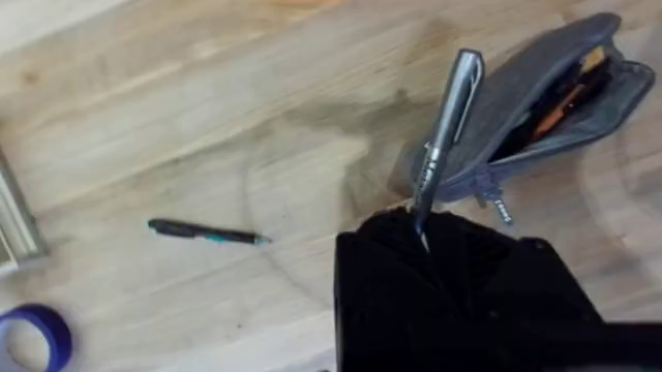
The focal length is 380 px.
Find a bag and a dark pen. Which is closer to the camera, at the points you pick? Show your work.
Bag: at (481, 163), depth ≈ 32.7 cm
Dark pen: at (171, 227), depth ≈ 44.2 cm
Depths: 32.7 < 44.2
Closer: bag
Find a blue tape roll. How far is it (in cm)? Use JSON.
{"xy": [33, 313], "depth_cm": 45.2}
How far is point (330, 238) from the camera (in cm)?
43.8
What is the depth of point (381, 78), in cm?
41.9
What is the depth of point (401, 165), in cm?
42.6
